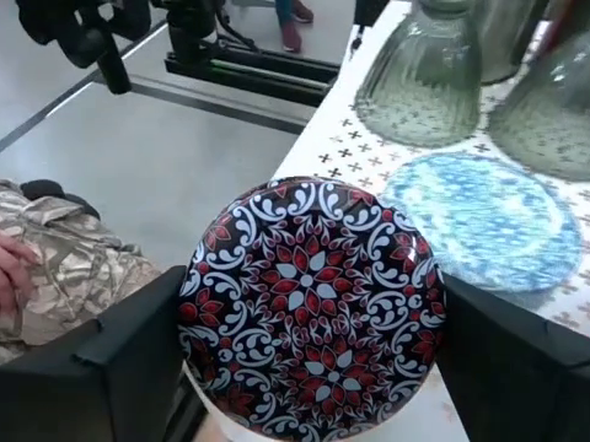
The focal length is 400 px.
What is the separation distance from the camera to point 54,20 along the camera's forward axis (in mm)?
355

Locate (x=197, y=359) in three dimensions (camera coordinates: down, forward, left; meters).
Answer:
(0.032, 0.090, 0.023)

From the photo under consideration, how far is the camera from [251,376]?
9.1 centimetres

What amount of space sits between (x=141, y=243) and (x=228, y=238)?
4.695 ft

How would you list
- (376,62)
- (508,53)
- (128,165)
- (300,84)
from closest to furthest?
(376,62) < (508,53) < (300,84) < (128,165)

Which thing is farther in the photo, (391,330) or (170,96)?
(170,96)

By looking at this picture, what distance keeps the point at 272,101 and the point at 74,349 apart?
1988mm

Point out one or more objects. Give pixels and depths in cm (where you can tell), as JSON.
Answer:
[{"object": "patterned holder", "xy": [310, 301], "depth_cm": 8.9}, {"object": "blue holder", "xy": [484, 221]}]

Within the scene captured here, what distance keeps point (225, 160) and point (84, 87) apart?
3.381 ft

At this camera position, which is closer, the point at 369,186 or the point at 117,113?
the point at 369,186

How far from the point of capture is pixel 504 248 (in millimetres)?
157

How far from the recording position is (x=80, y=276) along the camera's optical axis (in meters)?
0.54

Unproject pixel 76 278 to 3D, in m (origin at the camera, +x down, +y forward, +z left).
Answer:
(0.079, 0.532, 0.301)

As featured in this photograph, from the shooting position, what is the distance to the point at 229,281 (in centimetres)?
8.8

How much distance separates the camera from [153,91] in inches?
79.86

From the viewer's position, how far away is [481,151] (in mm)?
208

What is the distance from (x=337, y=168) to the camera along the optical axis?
0.20m
